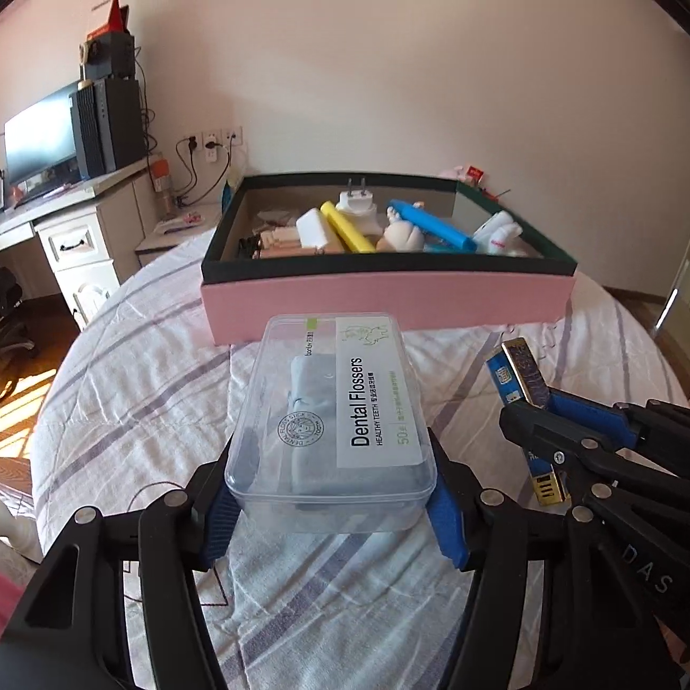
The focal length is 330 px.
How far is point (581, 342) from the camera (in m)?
0.214
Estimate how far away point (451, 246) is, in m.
0.233
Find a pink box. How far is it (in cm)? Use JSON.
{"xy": [386, 303], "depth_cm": 20.5}
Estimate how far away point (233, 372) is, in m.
0.188
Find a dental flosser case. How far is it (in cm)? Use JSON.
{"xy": [333, 414], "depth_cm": 9.7}
